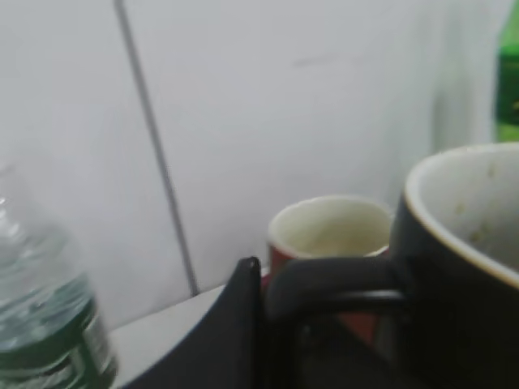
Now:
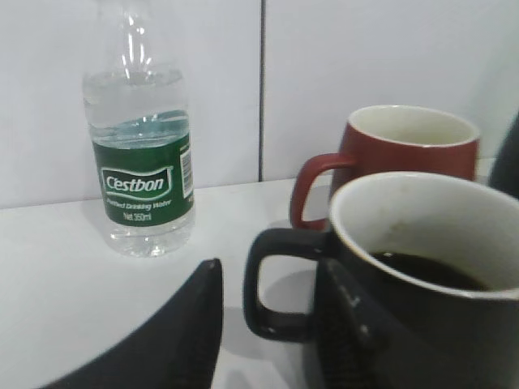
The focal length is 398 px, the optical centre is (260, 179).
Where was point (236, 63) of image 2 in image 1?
[138, 185]
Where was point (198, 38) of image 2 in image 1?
[87, 171]
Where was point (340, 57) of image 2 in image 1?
[249, 151]
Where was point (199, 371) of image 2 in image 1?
on the gripper
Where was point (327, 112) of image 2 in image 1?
[249, 205]
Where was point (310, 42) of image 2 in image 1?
[214, 144]
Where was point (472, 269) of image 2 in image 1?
out of view
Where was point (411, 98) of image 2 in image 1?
[330, 170]
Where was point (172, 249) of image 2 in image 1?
out of view
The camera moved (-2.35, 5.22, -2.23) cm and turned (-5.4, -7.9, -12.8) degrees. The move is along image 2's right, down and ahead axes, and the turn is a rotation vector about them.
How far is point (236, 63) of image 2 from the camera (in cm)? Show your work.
Same point in image 1: (138, 185)
Lens distortion: small
Without the rotation = (138, 185) rotated by (5.4, 7.9, 12.8) degrees = (201, 128)
Shift in y = 128 - 63 = 65 px
Pixels from centre = 128 - 179 = -51 px
Depth = (focal length * move down - pixels from centre * move ahead) / shift = (398 * 5.22 - (-51) * (-2.23)) / 65 = (2077.56 - 113.73) / 65 = 1963.83 / 65 = 30.2 cm
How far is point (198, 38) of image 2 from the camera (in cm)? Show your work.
Same point in image 1: (87, 171)
Lens distortion: small
Without the rotation = (87, 171) rotated by (5.4, 7.9, 12.8) degrees = (157, 104)
Shift in y = 104 - 38 = 66 px
Pixels from centre = 104 - 179 = -75 px
Depth = (focal length * move down - pixels from centre * move ahead) / shift = (398 * 5.22 - (-75) * (-2.23)) / 66 = (2077.56 - 167.25) / 66 = 1910.31 / 66 = 28.9 cm
